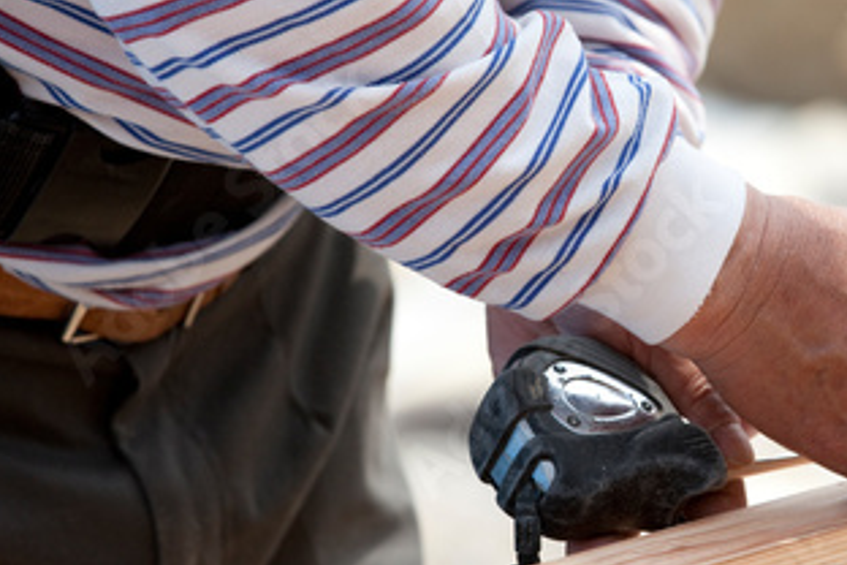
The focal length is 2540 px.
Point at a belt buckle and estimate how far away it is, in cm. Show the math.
Pixel: (88, 338)
Endpoints: (61, 332), (199, 311)
Size in pixels = sqrt((199 - 61)^2 + (332 - 311)^2) = 140 px
True size ≈ 5.3 cm
Distance from the camera = focal length * true size / size in pixels = 2540 * 5.3 / 140 = 96.2 cm
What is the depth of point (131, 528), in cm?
99.6
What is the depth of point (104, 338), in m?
0.975
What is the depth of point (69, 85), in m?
0.861
